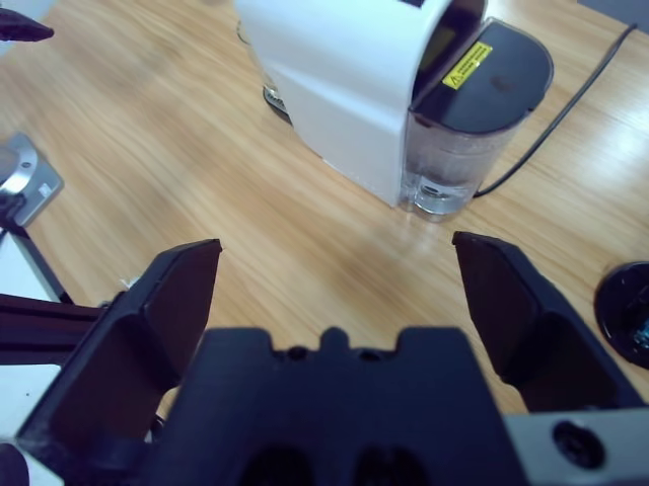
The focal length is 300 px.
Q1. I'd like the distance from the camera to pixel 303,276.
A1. 0.375 meters

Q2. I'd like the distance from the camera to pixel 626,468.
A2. 0.042 meters

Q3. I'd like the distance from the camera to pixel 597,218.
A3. 0.337 meters

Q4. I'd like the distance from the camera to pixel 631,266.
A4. 0.310 meters

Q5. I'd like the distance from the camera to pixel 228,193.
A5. 0.426 meters

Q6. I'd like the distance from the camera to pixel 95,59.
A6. 0.561 meters

